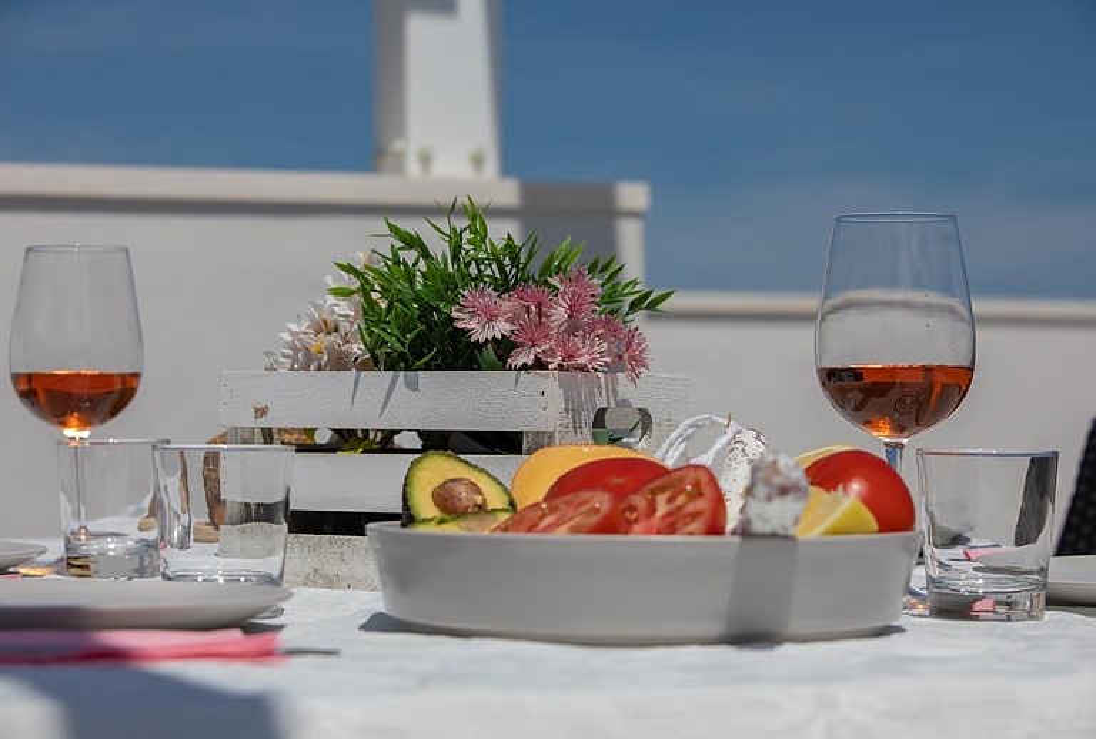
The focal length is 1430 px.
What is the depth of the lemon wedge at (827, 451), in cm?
102.5
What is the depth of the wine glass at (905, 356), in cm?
108.9
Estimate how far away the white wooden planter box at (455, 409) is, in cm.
118.6
